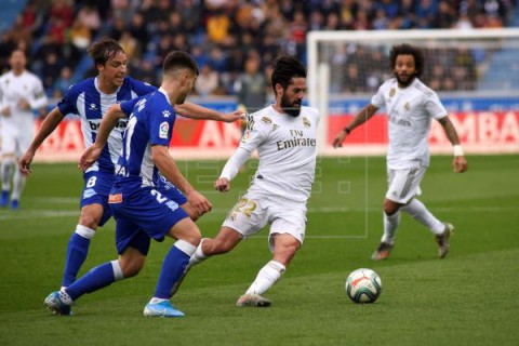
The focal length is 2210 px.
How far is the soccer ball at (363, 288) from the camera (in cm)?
1804.7
